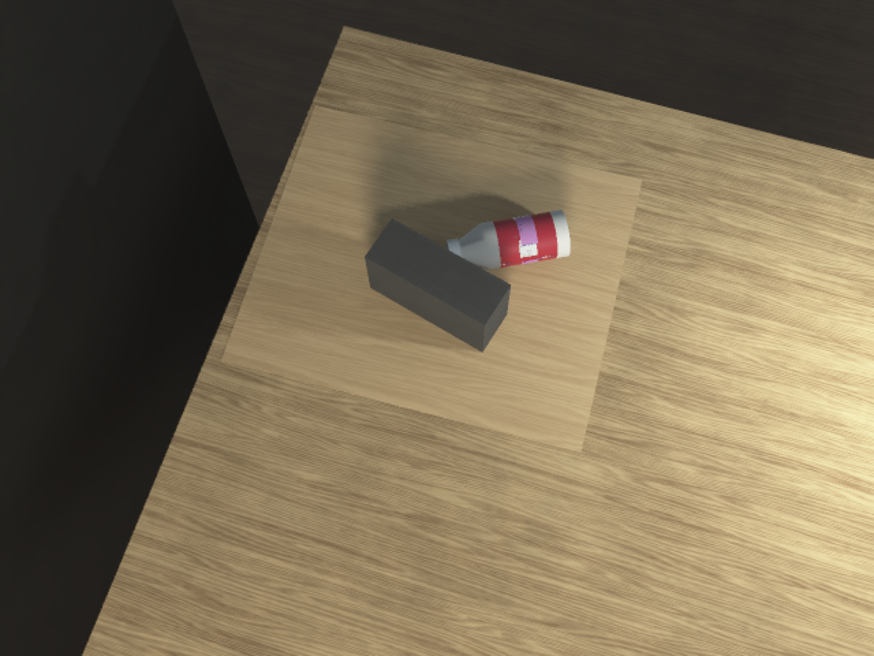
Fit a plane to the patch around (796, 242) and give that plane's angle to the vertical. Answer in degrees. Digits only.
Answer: 90
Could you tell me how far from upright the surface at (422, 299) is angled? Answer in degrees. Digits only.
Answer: 0
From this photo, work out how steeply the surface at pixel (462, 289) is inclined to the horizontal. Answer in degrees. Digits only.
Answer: 0
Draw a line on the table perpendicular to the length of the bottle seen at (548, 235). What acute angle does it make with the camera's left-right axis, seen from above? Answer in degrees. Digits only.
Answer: 81
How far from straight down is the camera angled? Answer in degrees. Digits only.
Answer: 21
